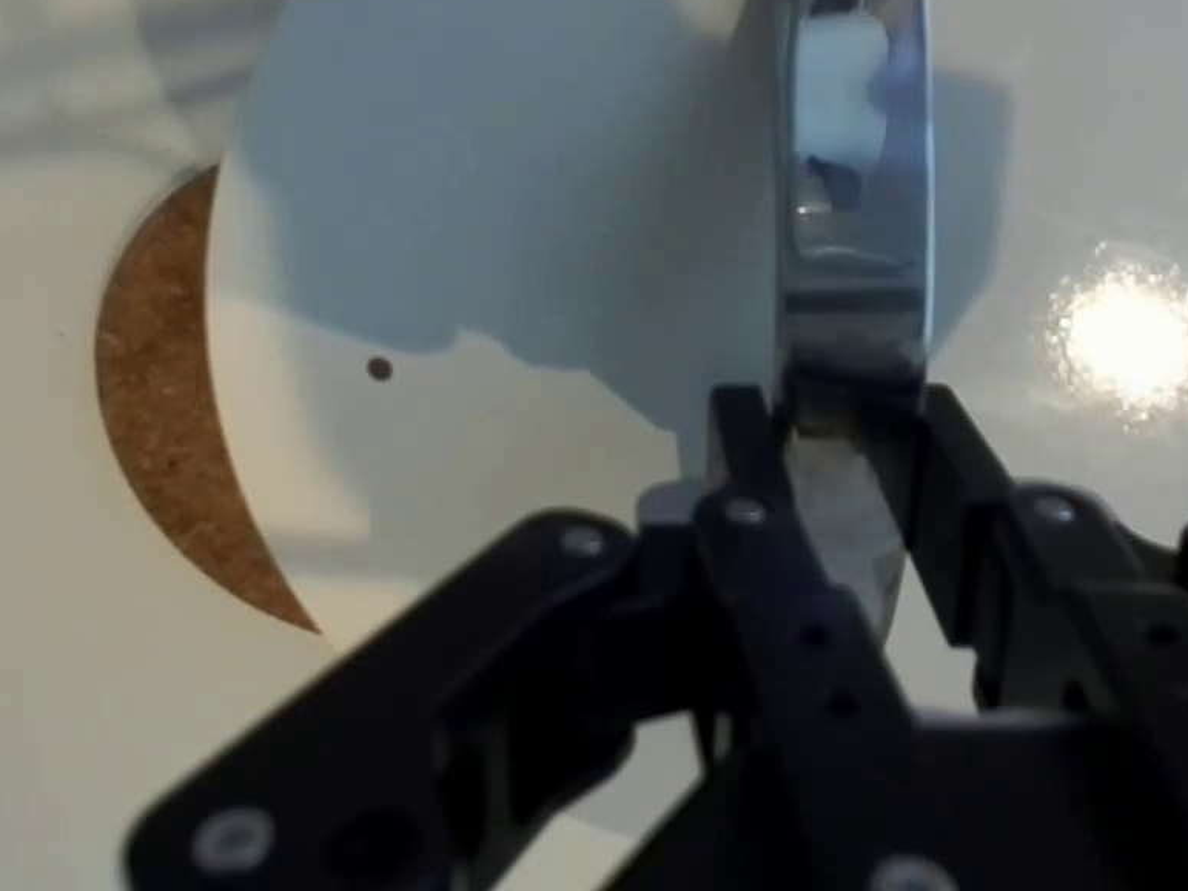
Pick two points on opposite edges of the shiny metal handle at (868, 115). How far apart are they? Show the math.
Actual span ≈ 2.0 cm
Edge pixels: (779, 118), (930, 113)
Apparent span = √((930 - 779)² + (118 - 113)²) = 151 px
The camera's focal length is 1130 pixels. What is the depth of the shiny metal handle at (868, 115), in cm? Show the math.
Depth = focal length · actual span / apparent span = 1130 · 2.0 / 151 = 15.0 cm
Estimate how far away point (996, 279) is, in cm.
18.0
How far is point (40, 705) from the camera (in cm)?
44.2
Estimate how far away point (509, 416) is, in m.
0.19
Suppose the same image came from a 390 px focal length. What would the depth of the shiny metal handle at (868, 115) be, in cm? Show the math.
Depth = focal length · actual span / apparent span = 390 · 2.0 / 151 = 5.2 cm
